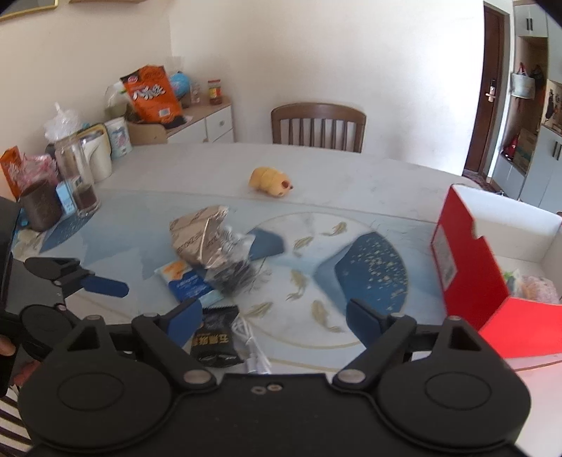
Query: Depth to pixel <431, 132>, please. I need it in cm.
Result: 107.3 centimetres
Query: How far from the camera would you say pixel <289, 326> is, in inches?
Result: 10.7 inches
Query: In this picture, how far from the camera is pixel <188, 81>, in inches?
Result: 45.3 inches
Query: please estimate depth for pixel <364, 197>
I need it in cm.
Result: 48.1 centimetres
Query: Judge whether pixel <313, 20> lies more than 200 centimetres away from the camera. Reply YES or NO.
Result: NO
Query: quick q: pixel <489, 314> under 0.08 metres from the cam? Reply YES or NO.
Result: NO
